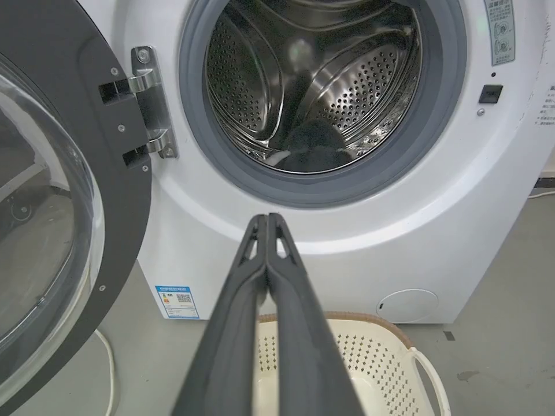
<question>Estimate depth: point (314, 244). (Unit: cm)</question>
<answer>It's about 48.1 cm away.</answer>
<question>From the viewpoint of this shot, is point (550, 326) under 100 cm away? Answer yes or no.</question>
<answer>yes</answer>
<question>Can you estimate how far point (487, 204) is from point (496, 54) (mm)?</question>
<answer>Around 201 mm, point to point.</answer>
